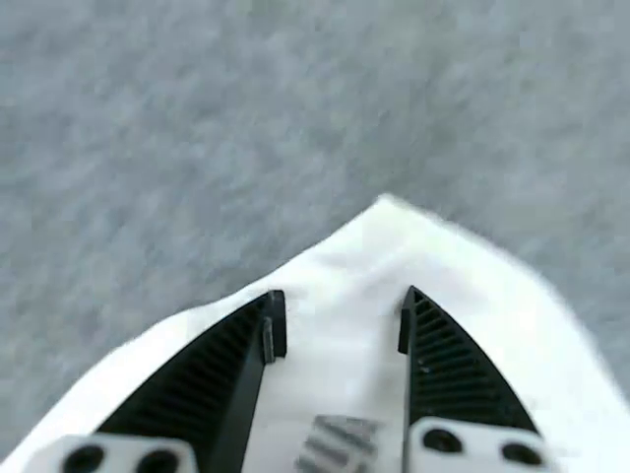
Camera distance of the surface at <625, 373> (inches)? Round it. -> ~7 inches.
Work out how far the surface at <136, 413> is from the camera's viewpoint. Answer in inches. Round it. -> ~3 inches.
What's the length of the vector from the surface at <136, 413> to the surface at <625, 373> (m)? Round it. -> ~0.18 metres.
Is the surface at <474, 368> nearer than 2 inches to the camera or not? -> Nope.
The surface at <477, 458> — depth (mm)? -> ~74 millimetres.
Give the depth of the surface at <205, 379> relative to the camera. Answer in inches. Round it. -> ~4 inches.
